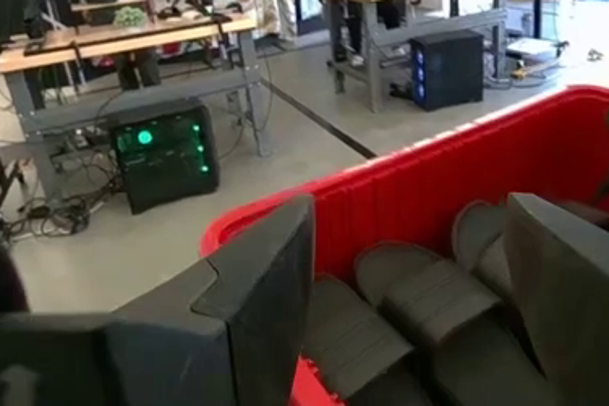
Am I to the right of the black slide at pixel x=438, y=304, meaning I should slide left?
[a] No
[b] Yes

[a] No

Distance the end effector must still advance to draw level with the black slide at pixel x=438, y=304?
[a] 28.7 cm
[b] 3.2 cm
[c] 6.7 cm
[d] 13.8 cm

[a] 28.7 cm

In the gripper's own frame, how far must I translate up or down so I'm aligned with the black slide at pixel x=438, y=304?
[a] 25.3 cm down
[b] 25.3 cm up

[a] 25.3 cm down

